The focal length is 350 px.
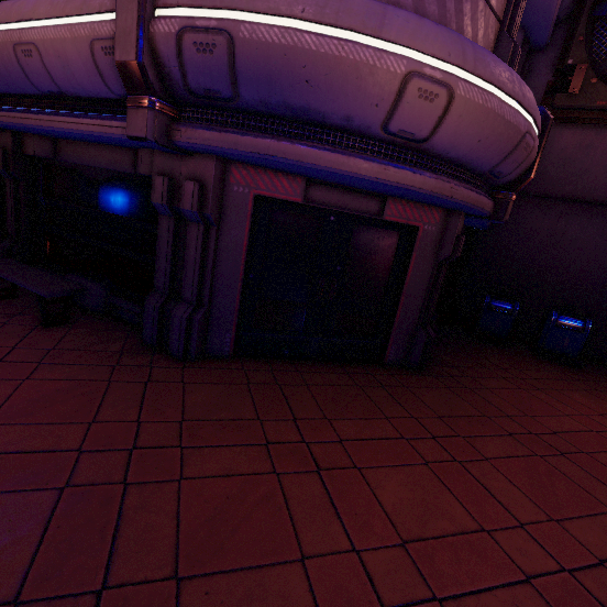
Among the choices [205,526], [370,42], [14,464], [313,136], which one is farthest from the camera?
[313,136]

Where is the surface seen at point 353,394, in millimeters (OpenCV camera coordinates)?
(748, 1370, 5261)

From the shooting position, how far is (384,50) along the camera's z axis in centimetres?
360

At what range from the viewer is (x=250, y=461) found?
3463 mm

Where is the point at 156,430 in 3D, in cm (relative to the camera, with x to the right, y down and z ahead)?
(-155, 134, 365)

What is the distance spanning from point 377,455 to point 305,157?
349 cm

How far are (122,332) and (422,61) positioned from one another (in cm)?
566

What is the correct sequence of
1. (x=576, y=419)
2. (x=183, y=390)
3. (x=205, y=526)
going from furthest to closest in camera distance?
(x=576, y=419) > (x=183, y=390) > (x=205, y=526)

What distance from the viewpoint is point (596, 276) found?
378 inches

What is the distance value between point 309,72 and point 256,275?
2780mm

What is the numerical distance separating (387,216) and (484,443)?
11.8 feet

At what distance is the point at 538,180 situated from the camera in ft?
32.5

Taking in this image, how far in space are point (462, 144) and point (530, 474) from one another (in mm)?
4025

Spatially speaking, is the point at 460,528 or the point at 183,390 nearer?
the point at 460,528

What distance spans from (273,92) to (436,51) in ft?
5.68

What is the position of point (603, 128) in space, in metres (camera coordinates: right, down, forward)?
(7.63, -4.46, 9.16)

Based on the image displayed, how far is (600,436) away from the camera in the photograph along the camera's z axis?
5.42 meters

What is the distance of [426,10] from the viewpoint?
4.45 m

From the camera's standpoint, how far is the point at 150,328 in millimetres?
5485

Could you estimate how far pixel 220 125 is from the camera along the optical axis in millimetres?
4236

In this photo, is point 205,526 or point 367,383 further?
point 367,383

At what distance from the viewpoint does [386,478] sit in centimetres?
358
